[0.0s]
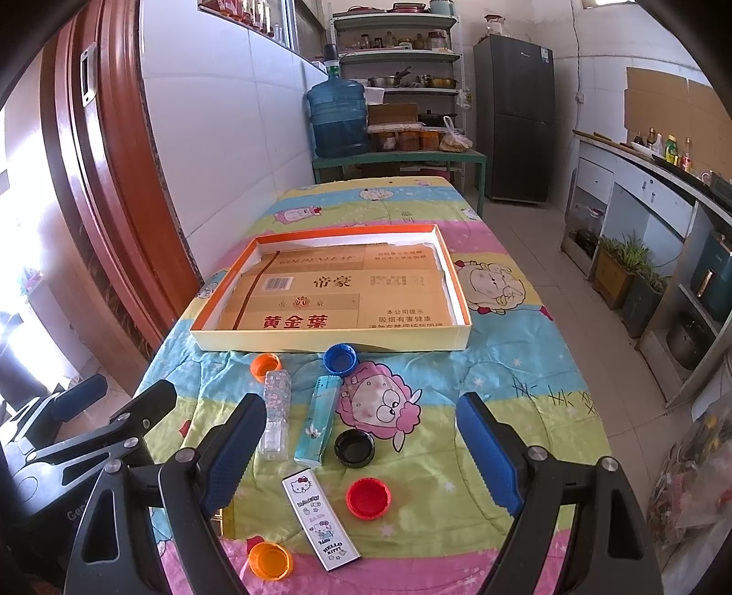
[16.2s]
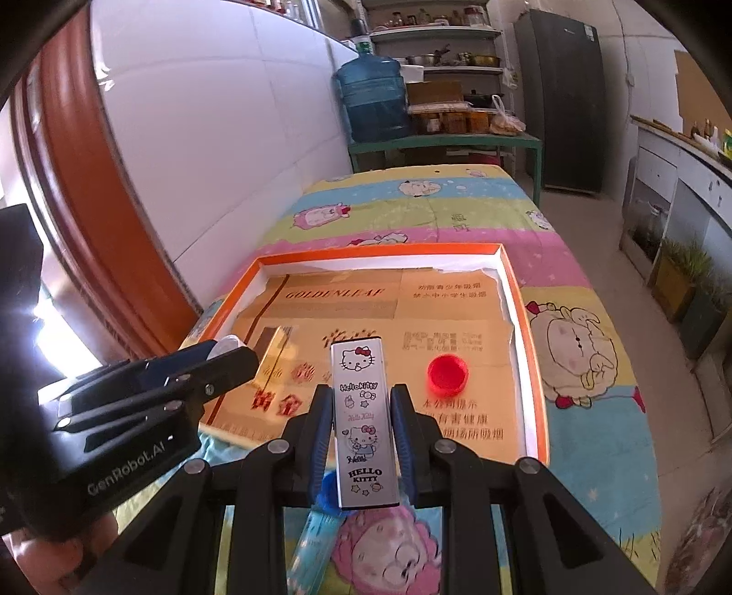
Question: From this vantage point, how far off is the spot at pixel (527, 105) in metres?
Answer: From the lens, the spot at pixel (527, 105) is about 1.356 m away.

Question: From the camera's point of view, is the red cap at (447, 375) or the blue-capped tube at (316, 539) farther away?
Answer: Of the blue-capped tube at (316, 539) and the red cap at (447, 375), the more distant from the viewpoint is the red cap.

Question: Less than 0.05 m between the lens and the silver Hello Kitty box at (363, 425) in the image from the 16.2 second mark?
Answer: No.

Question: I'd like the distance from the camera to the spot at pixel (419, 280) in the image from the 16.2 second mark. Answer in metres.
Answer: From the look of it, the spot at pixel (419, 280) in the image from the 16.2 second mark is 0.296 m from the camera.

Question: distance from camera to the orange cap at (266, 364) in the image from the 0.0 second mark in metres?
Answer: Measured from the camera, the orange cap at (266, 364) in the image from the 0.0 second mark is 0.271 m away.

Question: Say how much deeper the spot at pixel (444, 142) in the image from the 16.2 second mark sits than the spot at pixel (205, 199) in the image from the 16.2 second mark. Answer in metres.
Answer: Depth-wise, the spot at pixel (444, 142) in the image from the 16.2 second mark exceeds the spot at pixel (205, 199) in the image from the 16.2 second mark by 0.556 m.

